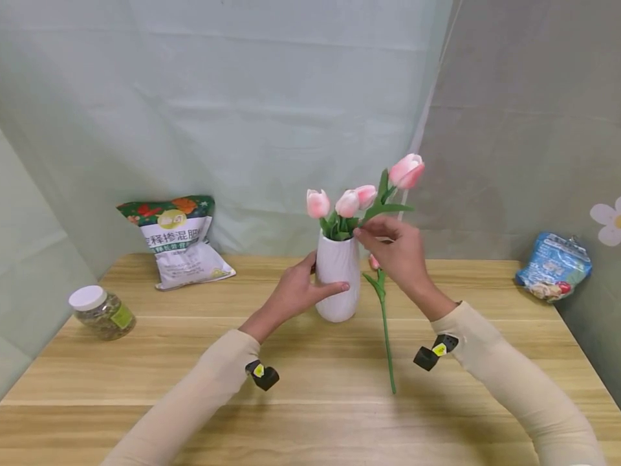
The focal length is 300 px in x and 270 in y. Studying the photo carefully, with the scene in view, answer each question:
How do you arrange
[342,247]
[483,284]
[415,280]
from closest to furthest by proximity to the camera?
[415,280] → [342,247] → [483,284]

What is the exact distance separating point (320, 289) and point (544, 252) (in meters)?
0.525

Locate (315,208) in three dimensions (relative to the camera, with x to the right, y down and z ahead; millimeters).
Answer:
(8, -37, 419)

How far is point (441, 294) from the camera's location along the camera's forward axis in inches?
15.12

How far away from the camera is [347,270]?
1.623ft

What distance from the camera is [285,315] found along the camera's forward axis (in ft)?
1.520

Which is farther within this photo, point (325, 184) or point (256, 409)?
point (325, 184)

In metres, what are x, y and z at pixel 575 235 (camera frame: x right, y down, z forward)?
(0.565, 0.006, 0.578)

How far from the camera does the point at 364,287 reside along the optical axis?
0.681 meters

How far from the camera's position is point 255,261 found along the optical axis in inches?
29.99

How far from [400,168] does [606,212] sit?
0.505 metres

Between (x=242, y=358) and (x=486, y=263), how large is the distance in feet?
2.050

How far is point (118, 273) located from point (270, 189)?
41.9 cm

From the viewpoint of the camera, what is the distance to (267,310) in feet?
1.514

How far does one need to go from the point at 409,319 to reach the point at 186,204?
532mm

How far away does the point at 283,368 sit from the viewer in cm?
54.2

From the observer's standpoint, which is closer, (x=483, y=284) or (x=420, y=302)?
(x=420, y=302)

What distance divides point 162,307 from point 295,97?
52.4cm

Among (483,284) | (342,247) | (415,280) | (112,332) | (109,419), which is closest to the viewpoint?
(415,280)

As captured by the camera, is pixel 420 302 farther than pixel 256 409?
No

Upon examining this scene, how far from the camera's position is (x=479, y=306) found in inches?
24.58

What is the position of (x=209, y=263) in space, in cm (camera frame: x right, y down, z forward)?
(-21.4, 7.4, 69.9)

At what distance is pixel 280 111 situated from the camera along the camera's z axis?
1.731 feet
